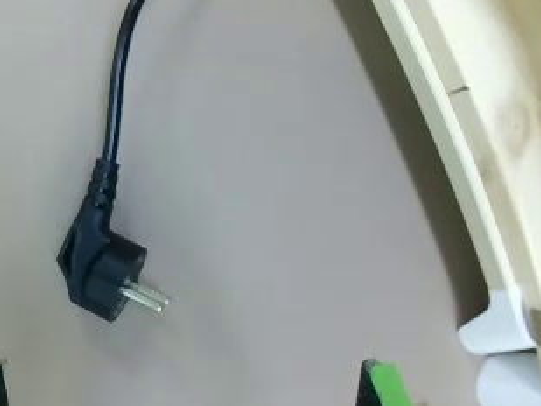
Pixel <191, 310> — depth? Measure in metres. Just the number.
Answer:
0.298
is pixel <461, 331> behind pixel <65, 160> depth-wise
Return a boolean.
Answer:
true
Can you tell me whether pixel <259, 195> or pixel <93, 266> is closer to the camera?
Answer:
pixel <93, 266>
which is nearer, pixel <39, 151> or pixel <330, 244>
Answer:
pixel <39, 151>
Any idea how far pixel <93, 266> is from pixel <461, 331>? Measure in metres. Just the number.
Answer:
0.210
